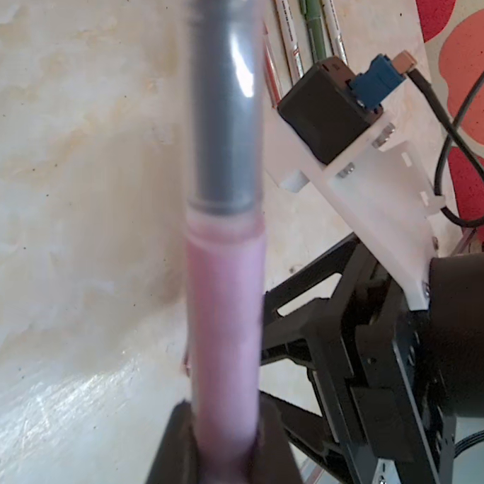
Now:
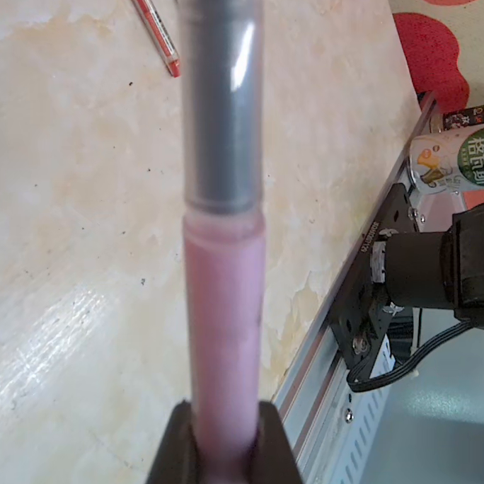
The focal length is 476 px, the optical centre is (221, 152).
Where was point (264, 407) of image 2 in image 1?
on the gripper
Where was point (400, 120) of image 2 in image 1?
[443, 236]
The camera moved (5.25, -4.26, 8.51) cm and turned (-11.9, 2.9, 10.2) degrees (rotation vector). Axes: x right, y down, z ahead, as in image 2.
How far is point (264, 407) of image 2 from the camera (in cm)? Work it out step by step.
In image 1: it moves with the camera, so can't triangulate
Estimated depth ≈ 8.9 cm
